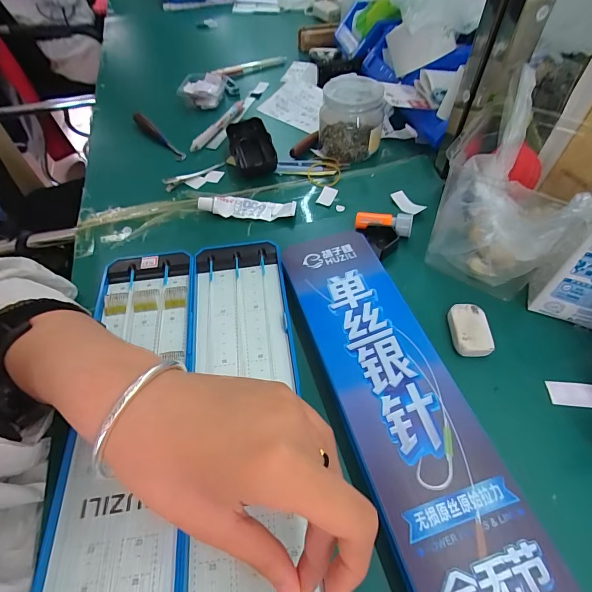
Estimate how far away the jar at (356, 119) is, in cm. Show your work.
Opposite edges: (350, 73), (350, 165)
Real size ≈ 11.9 cm
Size in pixels = 165 - 73 = 92 px
Focal length ≈ 360 px
Distance from the camera = focal length × real size / size in pixels = 360 × 11.9 / 92 = 46.6 cm
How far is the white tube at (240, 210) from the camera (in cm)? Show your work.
Opposite edges: (197, 205), (295, 212)
Real size ≈ 11.4 cm
Size in pixels = √((295 - 197)² + (212 - 205)²) = 98 px
Distance from the camera = focal length × real size / size in pixels = 360 × 11.4 / 98 = 41.9 cm
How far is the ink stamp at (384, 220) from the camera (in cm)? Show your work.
Opposite edges: (355, 217), (411, 227)
Real size ≈ 6.2 cm
Size in pixels = √((411 - 355)² + (227 - 217)²) = 57 px
Distance from the camera = focal length × real size / size in pixels = 360 × 6.2 / 57 = 39.2 cm
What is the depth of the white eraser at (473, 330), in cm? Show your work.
Opposite edges: (470, 304), (470, 357)
Real size ≈ 4.7 cm
Size in pixels = 357 - 304 = 53 px
Distance from the camera = focal length × real size / size in pixels = 360 × 4.7 / 53 = 31.9 cm
